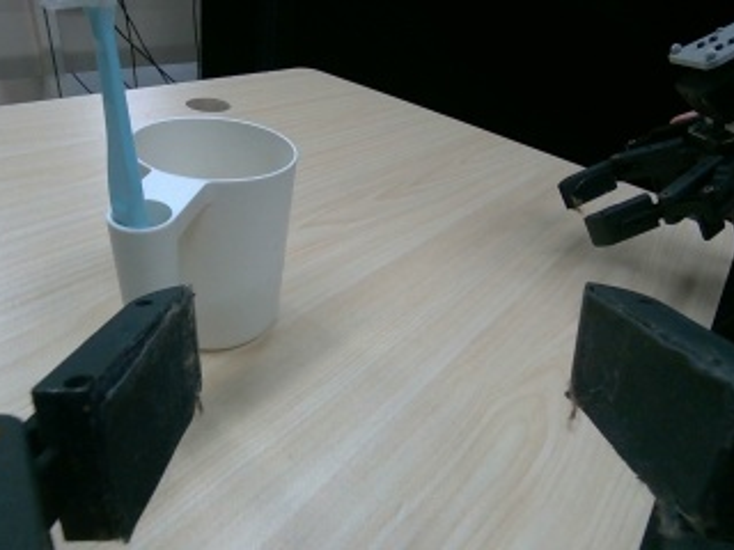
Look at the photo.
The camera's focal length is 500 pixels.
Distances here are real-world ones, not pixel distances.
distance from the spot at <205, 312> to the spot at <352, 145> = 32.2 cm.
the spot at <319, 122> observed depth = 55.1 cm.
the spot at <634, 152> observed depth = 37.4 cm.
